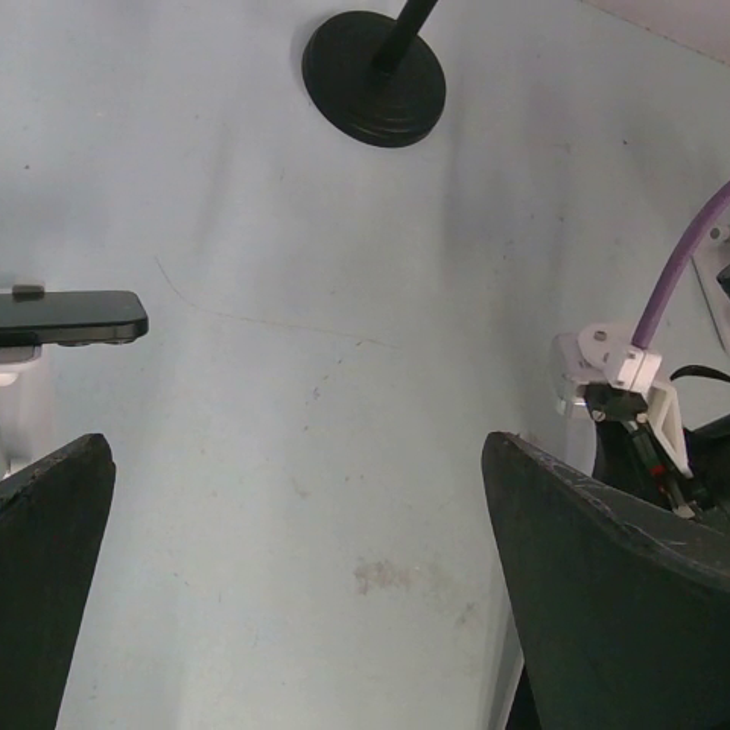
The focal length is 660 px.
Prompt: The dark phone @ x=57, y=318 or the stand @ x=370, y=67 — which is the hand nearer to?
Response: The dark phone.

